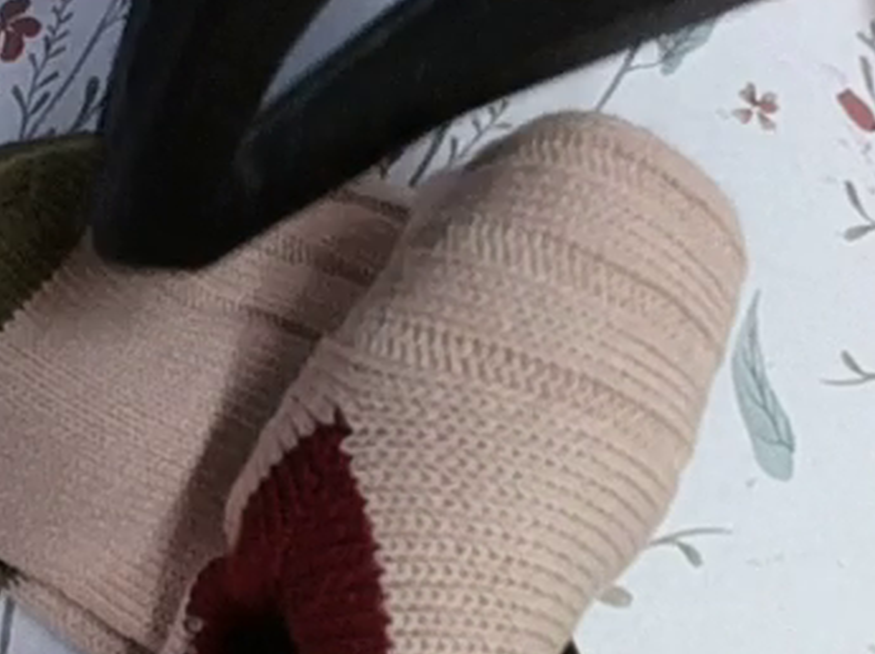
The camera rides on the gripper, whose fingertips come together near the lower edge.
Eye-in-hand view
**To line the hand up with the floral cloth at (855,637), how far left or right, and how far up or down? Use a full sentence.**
The in-plane displacement between the gripper axis and the floral cloth amounts to 0.071 m right and 0.027 m down.

